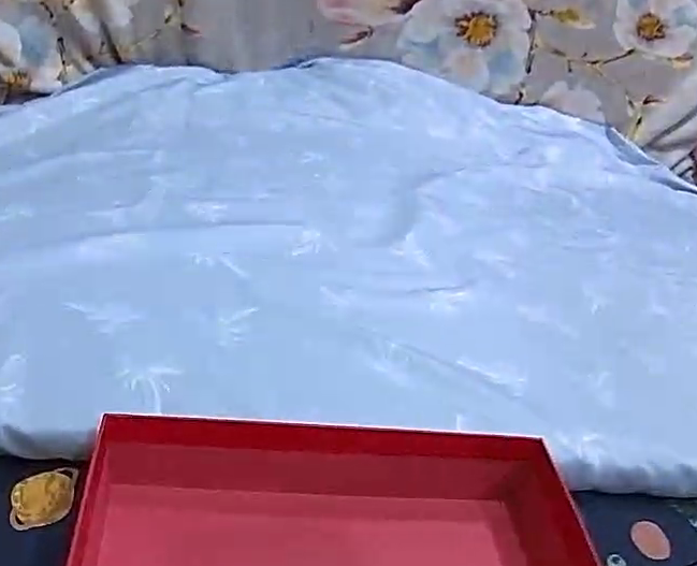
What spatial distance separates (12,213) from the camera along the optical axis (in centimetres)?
52.5

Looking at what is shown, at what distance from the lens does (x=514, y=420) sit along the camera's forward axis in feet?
1.279

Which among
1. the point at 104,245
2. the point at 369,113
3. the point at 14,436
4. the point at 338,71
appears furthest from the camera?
the point at 338,71

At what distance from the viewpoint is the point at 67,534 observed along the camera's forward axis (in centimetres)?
29.3

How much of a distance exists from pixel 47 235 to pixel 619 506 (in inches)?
18.18

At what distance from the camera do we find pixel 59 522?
300 millimetres

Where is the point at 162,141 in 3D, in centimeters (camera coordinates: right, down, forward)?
(-21.0, -17.4, 75.2)

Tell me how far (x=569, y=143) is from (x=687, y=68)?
299 millimetres

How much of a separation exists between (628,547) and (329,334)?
237 mm

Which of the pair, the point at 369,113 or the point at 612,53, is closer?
the point at 369,113

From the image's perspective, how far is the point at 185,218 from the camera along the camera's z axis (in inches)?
21.75

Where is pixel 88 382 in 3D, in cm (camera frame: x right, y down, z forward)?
(-14.4, 5.3, 34.5)

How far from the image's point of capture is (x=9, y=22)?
2.962ft

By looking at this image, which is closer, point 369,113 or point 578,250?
point 578,250

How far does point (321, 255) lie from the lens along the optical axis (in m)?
0.539

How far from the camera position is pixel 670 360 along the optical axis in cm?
51.8

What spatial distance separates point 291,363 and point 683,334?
0.396 meters

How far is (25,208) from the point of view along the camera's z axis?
0.535 metres

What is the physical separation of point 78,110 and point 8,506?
0.641 meters

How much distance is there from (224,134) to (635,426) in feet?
1.946

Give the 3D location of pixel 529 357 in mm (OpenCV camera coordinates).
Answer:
(131, 48, 462)

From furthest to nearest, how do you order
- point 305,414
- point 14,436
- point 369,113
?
point 369,113, point 305,414, point 14,436

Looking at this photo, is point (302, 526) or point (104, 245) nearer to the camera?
point (302, 526)
